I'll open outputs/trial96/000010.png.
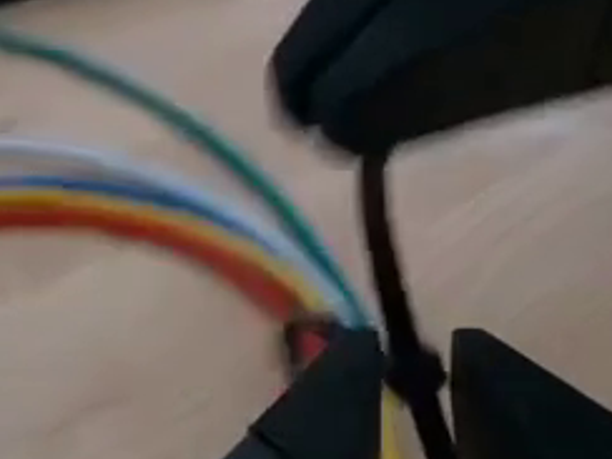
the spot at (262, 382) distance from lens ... 20cm.
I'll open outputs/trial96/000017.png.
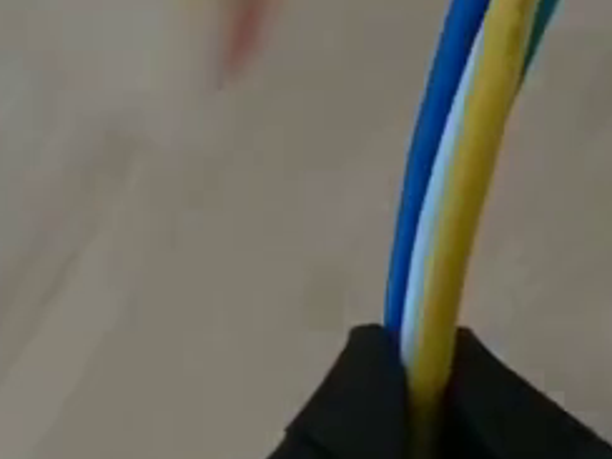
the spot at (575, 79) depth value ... 20cm.
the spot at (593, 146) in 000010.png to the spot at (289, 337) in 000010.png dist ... 15cm.
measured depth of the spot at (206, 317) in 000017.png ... 25cm.
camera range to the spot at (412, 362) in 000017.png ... 9cm.
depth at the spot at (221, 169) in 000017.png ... 24cm.
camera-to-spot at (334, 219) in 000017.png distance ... 23cm.
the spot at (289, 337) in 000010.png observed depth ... 21cm.
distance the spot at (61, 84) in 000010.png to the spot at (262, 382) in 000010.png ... 16cm.
